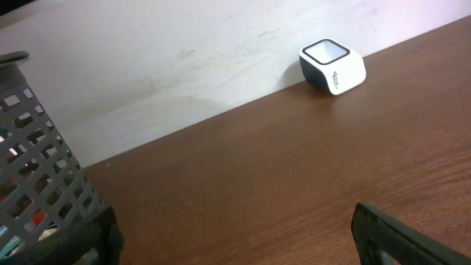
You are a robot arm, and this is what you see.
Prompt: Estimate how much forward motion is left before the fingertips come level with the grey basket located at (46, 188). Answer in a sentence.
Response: In the pointing direction, the distance still to close between the jaws and the grey basket is 151mm.

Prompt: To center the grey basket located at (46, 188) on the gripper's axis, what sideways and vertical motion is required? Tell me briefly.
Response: Move 224mm to the left and 109mm down.

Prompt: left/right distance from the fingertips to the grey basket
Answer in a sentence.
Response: Centering the tool tip on the grey basket calls for a sideways translation of 224mm to the left.

